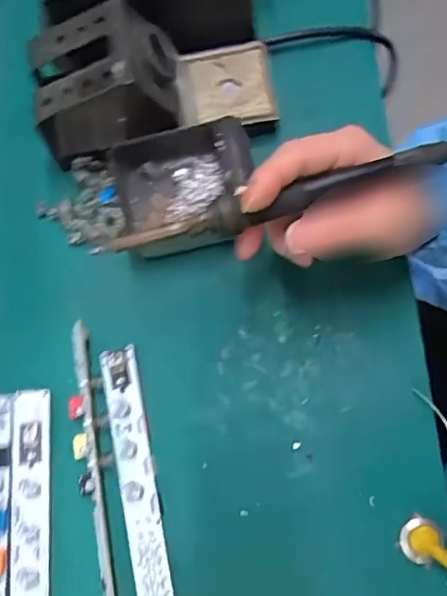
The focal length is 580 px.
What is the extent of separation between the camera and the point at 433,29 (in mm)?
1441

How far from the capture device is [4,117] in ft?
1.470

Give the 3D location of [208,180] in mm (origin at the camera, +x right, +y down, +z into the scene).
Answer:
(-10, -81, 411)

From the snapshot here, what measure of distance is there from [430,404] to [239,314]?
133mm

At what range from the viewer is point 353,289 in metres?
0.384

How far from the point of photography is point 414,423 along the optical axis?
0.349 m

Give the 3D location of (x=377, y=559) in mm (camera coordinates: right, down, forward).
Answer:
(91, 154, 329)

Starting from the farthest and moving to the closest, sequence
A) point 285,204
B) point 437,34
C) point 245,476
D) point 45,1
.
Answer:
1. point 437,34
2. point 45,1
3. point 245,476
4. point 285,204

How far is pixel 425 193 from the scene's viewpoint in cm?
32.4

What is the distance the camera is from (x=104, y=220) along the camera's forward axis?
0.405 m

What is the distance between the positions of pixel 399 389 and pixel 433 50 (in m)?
1.371

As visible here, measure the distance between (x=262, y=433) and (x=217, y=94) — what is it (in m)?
0.245

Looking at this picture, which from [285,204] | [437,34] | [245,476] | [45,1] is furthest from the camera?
[437,34]

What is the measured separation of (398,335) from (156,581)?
8.29 inches

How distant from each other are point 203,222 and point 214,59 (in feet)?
0.594

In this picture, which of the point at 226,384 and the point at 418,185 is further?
the point at 226,384

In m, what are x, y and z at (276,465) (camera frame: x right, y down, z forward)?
(0.032, 0.104, 0.349)

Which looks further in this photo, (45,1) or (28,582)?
(45,1)

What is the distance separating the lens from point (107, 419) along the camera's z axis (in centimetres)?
35.6

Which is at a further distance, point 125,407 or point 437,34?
point 437,34

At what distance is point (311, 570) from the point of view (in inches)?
13.00

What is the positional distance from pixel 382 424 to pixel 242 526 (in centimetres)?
10.6

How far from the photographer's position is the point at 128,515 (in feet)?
1.102
